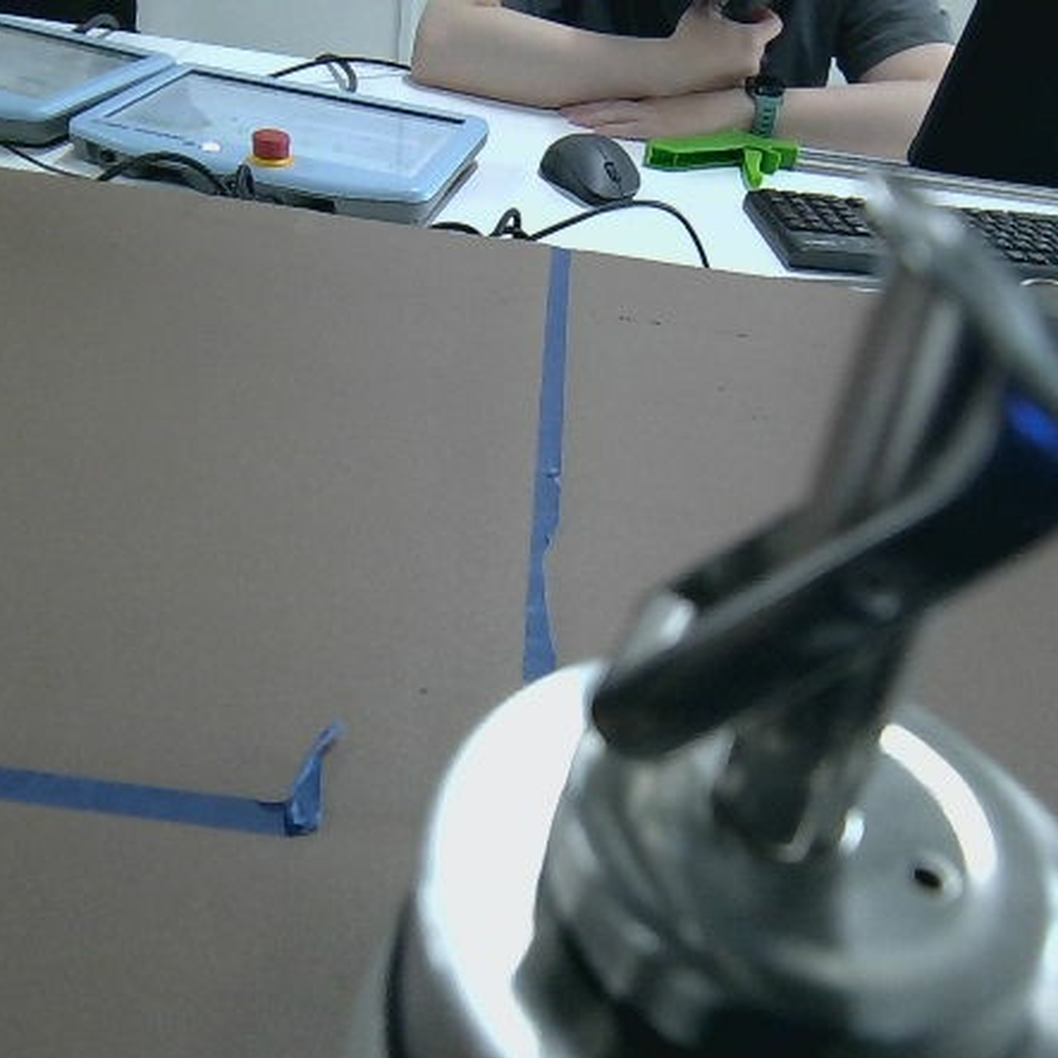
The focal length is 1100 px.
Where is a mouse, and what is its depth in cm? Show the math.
Position in the image: (588, 165)
Edge pixels: (540, 169), (636, 169)
Apparent size = 636 - 540 = 96 px
True size ≈ 8.4 cm
Distance = focal length * true size / apparent size = 1100 * 8.4 / 96 = 96.2 cm
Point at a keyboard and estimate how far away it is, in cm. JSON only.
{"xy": [815, 232], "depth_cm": 90.4}
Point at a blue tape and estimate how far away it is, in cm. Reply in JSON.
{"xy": [232, 813], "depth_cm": 27.9}
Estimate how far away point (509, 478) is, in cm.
41.6
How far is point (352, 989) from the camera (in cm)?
24.6
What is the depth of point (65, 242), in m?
0.526
